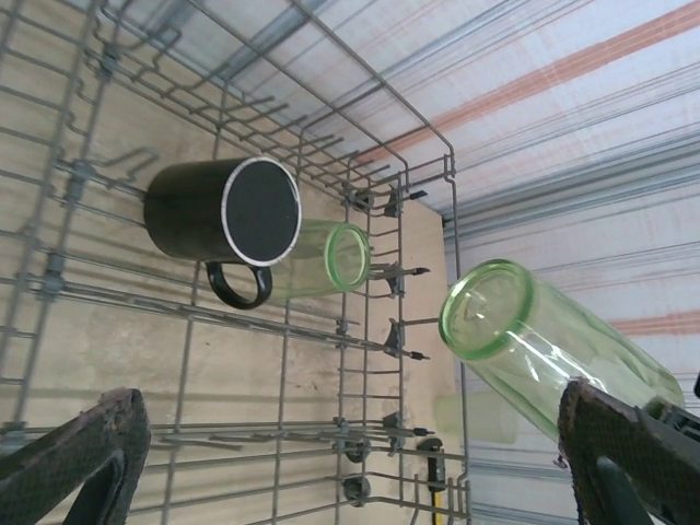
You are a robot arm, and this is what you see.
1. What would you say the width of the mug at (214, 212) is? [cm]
It's about 11.3 cm across.
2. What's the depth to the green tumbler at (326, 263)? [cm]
Its depth is about 37.2 cm.
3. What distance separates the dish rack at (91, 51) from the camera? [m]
That's 0.338 m.
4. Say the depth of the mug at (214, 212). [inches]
That's 11.2 in.
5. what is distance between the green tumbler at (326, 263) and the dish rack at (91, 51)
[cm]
approx 25.5 cm
